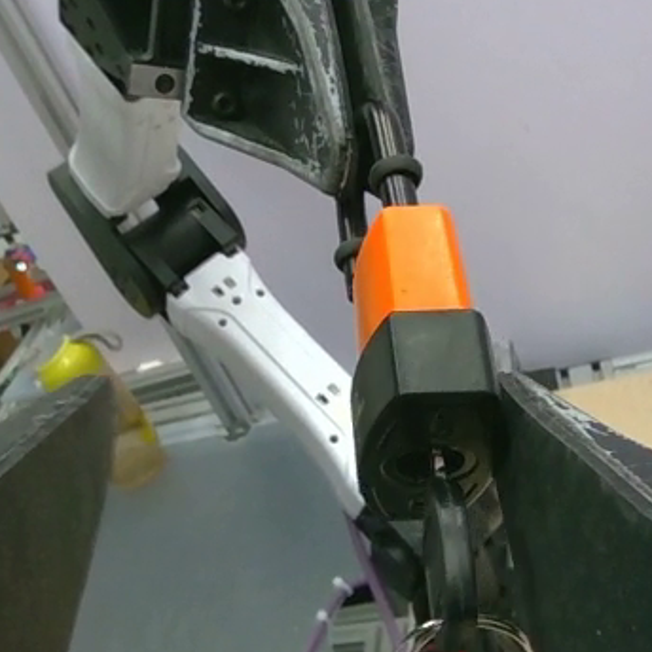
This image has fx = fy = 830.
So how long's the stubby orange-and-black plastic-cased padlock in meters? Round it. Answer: 0.05 m
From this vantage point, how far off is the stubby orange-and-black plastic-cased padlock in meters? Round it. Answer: 0.13 m
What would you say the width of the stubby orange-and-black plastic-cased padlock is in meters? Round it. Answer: 0.02 m
